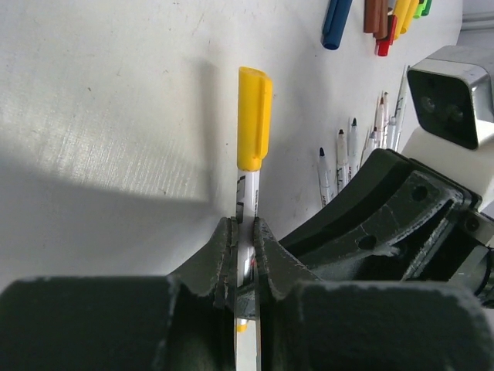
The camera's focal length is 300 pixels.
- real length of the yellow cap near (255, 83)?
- 40 mm
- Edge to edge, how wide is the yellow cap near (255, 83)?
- 13 mm
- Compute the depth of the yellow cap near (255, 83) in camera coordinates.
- 113 mm
